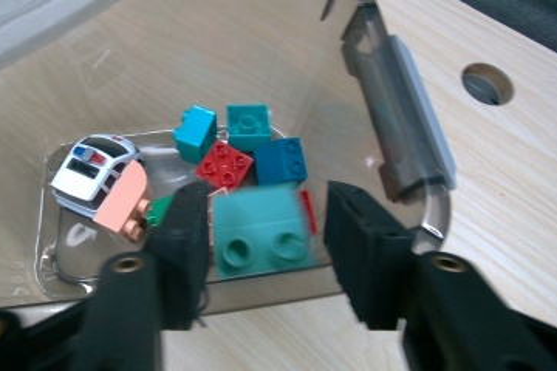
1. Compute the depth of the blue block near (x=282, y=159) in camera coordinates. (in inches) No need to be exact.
roughly 9 inches
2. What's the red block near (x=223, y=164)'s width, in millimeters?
roughly 32 millimeters
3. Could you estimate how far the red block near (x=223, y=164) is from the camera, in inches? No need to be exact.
roughly 10 inches
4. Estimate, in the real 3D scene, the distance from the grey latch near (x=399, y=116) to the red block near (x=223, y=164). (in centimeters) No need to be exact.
roughly 13 centimeters
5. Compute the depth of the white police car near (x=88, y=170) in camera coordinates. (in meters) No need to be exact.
roughly 0.22 meters
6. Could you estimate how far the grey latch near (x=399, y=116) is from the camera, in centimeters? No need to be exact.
roughly 14 centimeters
